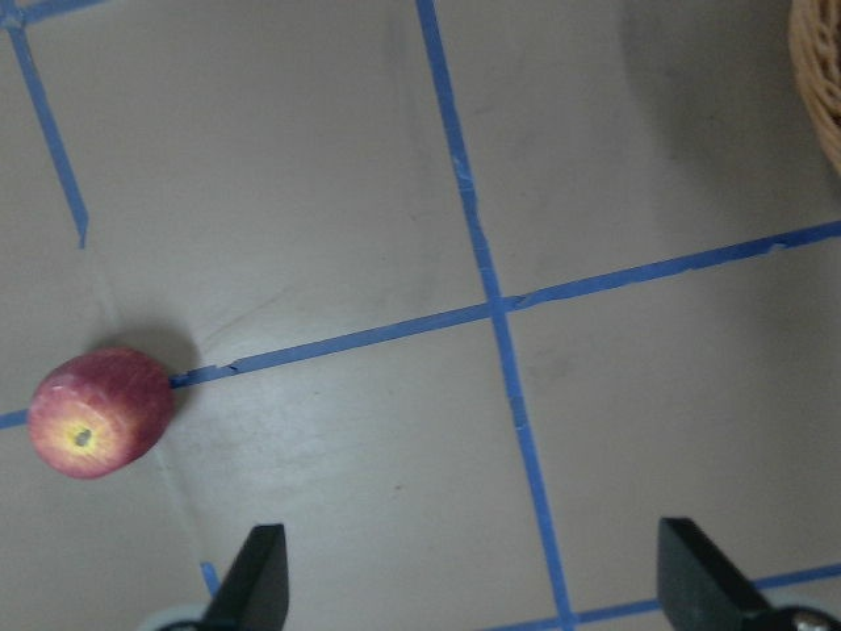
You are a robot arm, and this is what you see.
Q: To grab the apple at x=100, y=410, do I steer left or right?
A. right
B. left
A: B.
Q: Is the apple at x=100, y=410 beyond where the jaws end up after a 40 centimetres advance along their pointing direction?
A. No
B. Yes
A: A.
